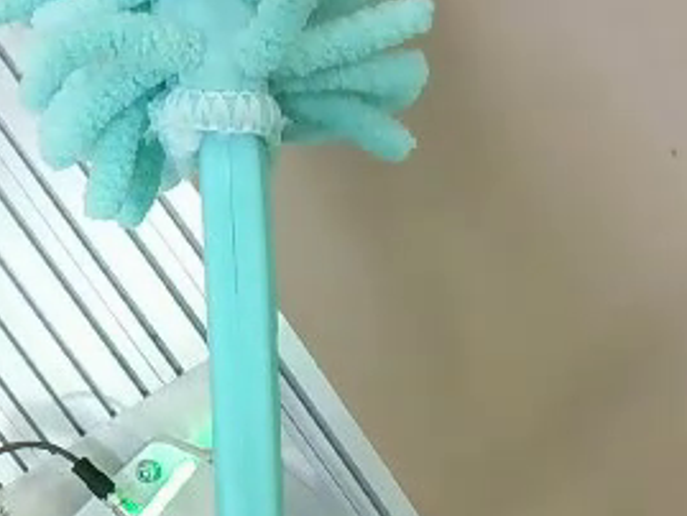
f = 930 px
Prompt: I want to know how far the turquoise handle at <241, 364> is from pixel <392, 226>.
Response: 270 millimeters

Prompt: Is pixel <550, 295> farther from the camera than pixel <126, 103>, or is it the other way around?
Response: pixel <550, 295>

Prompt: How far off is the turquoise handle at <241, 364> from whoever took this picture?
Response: 121 millimeters

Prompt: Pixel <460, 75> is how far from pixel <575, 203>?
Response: 70 millimeters

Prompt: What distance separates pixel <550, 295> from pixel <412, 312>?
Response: 60 millimeters

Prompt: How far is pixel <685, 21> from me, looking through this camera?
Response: 346 millimeters

